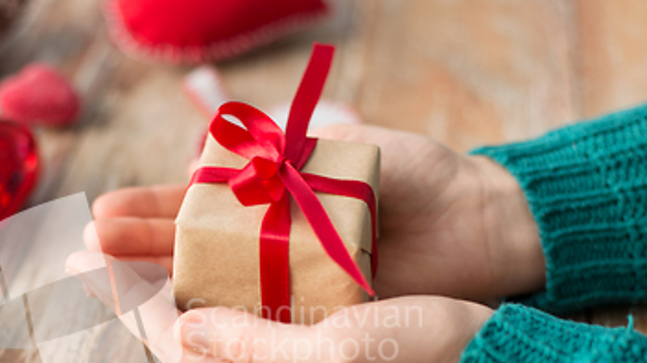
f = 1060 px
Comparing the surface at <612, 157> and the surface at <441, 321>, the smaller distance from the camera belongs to the surface at <441, 321>.
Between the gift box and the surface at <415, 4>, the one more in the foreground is the gift box.
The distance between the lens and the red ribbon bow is 0.373 m.
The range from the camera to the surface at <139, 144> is 0.533 m.
